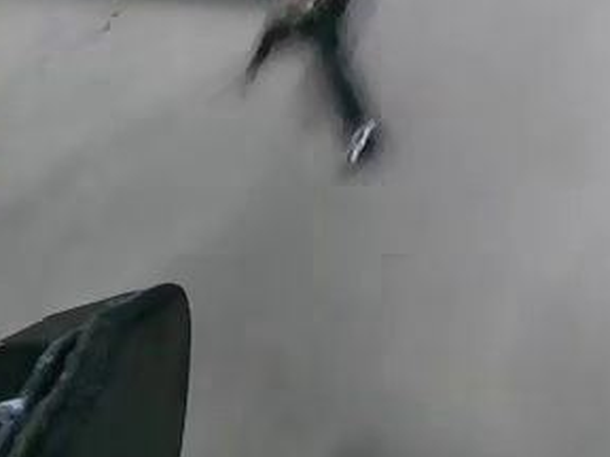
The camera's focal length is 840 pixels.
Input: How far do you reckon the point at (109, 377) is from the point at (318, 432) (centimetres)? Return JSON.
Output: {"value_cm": 7.4}
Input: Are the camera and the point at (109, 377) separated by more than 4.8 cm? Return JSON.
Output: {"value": true}
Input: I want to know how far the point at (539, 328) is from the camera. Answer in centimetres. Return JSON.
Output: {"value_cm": 15.1}
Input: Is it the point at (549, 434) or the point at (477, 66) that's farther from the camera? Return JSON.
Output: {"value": "point at (477, 66)"}
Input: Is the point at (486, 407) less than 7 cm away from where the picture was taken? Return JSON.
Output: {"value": false}
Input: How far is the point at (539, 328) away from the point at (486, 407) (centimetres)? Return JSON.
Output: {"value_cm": 1.9}
